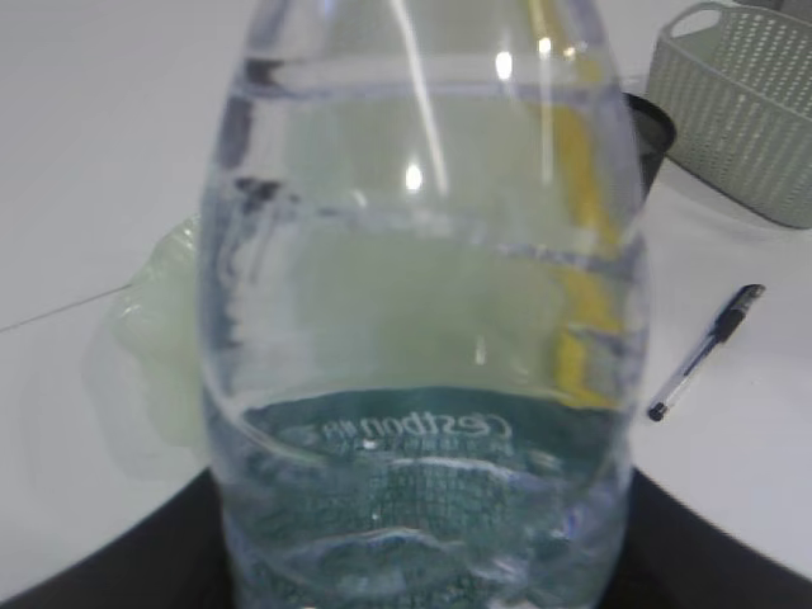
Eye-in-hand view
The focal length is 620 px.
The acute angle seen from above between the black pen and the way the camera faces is 40°.
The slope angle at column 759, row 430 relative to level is 0°.
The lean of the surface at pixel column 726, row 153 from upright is 10°.
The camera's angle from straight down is 42°.
